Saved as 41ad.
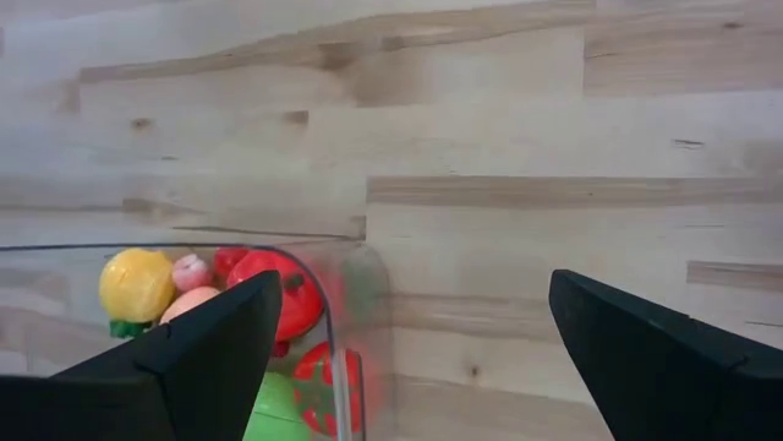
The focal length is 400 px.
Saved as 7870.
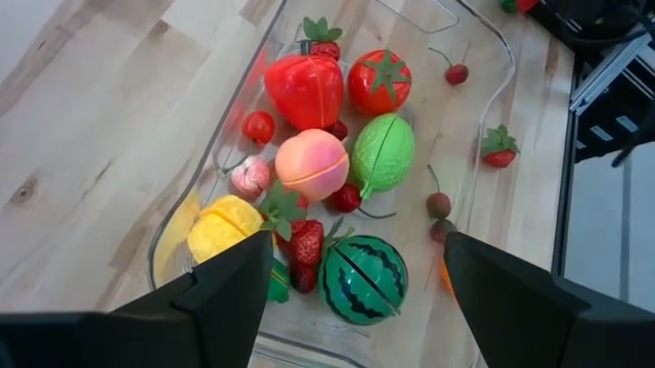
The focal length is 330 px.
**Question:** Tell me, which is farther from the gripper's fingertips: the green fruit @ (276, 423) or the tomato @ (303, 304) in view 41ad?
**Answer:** green fruit

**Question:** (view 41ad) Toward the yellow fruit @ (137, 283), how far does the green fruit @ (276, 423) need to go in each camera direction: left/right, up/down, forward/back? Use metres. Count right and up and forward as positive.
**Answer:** (-0.105, 0.082, 0.030)

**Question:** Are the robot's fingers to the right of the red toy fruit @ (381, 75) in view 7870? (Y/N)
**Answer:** N

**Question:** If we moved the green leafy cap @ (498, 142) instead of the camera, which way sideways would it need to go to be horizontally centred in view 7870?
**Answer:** left

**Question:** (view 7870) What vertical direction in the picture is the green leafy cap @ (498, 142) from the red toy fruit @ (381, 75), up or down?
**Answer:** down

